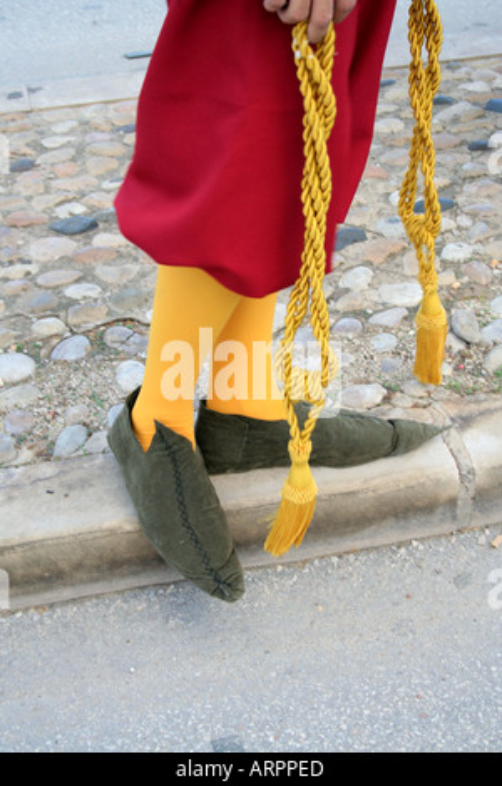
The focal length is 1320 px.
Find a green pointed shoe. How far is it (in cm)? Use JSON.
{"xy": [327, 440], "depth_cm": 174.6}
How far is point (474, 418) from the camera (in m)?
1.856
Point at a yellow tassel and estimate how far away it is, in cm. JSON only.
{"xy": [293, 505], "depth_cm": 152.2}
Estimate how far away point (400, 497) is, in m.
1.762
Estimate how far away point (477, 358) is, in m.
2.014
